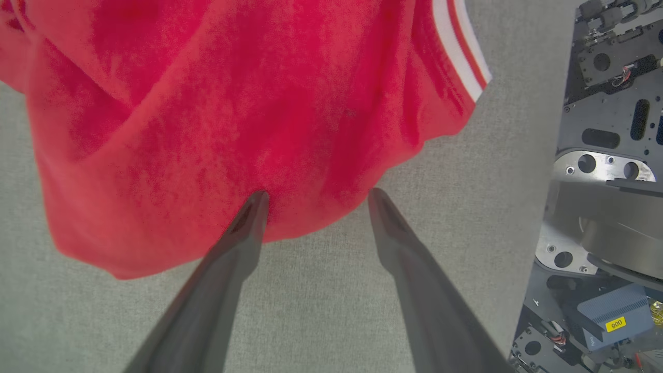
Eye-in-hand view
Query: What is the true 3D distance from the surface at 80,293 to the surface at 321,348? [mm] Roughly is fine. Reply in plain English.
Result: In the real scene, the surface at 80,293 and the surface at 321,348 are separated by 170 mm, point to point.
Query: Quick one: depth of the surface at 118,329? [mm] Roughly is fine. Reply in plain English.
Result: The photo places the surface at 118,329 at a depth of 166 mm.
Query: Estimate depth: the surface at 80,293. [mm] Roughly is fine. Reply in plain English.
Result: The surface at 80,293 lies at roughly 167 mm from the camera.
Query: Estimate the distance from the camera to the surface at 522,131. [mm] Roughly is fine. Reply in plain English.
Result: The range from the camera to the surface at 522,131 is 157 mm.
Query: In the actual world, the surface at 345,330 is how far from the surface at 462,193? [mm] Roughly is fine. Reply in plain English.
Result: The distance of the surface at 345,330 from the surface at 462,193 is about 114 mm.
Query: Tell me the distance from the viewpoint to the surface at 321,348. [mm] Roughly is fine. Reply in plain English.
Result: The distance between the lens and the surface at 321,348 is 161 mm.
